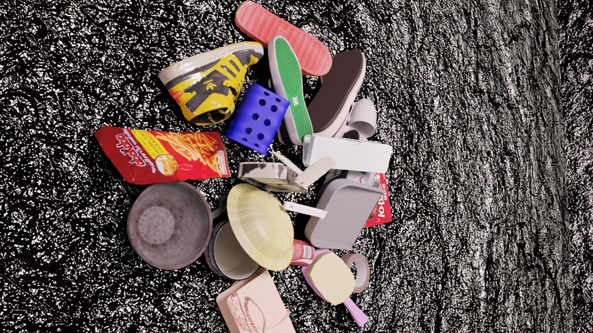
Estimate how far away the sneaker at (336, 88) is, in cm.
105.5
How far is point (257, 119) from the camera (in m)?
0.79
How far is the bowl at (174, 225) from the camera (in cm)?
71.2
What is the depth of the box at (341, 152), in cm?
91.8
